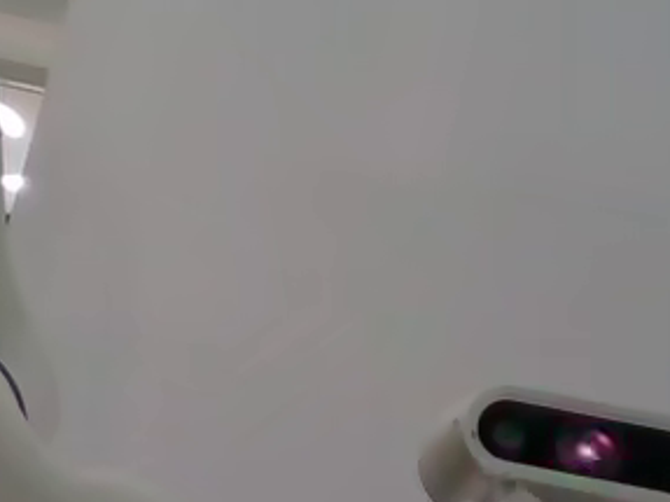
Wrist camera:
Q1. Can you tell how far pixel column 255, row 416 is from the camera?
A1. about 77cm

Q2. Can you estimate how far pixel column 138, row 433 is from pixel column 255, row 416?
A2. about 7cm

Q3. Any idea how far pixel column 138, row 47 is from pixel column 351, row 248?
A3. about 17cm

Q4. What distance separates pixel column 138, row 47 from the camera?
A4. about 82cm

